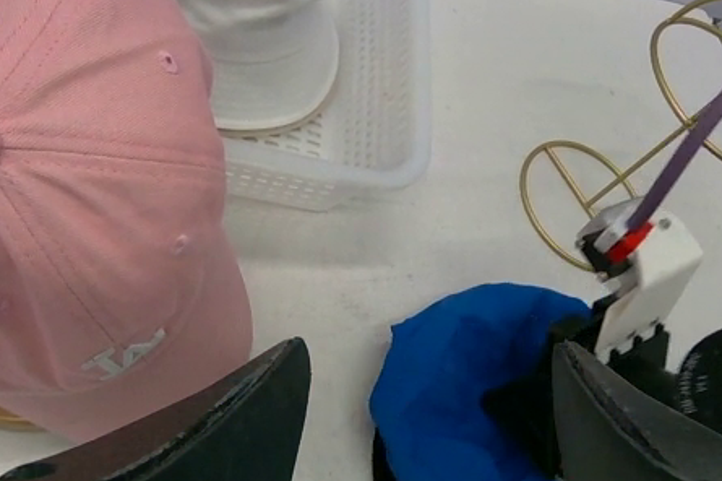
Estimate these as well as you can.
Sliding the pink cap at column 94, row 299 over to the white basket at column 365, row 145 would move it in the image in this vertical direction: up.
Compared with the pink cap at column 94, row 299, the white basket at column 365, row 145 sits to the right in the photo.
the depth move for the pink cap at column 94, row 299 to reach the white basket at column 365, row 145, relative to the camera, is farther
